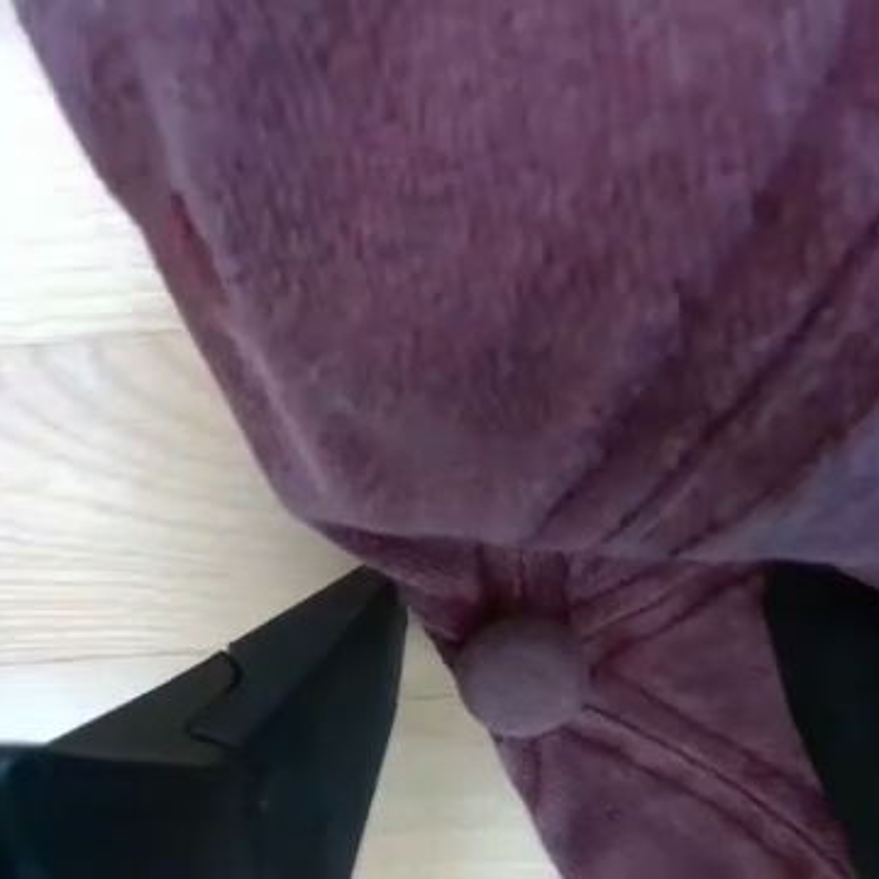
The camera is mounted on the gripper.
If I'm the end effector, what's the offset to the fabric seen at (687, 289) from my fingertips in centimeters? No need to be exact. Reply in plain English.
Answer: Move 1 cm right, 5 cm up and 3 cm back.
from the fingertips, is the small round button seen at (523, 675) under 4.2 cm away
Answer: yes
